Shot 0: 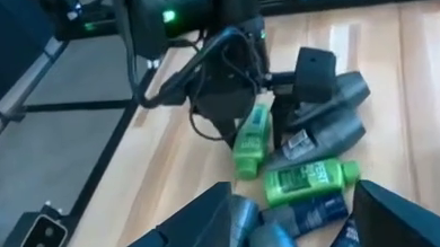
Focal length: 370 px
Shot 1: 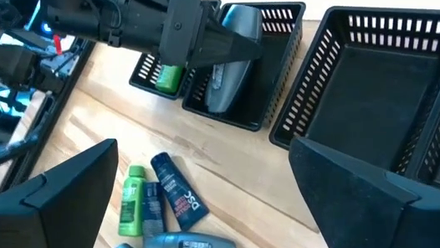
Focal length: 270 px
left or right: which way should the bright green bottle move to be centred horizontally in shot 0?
left
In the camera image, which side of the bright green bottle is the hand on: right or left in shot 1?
right
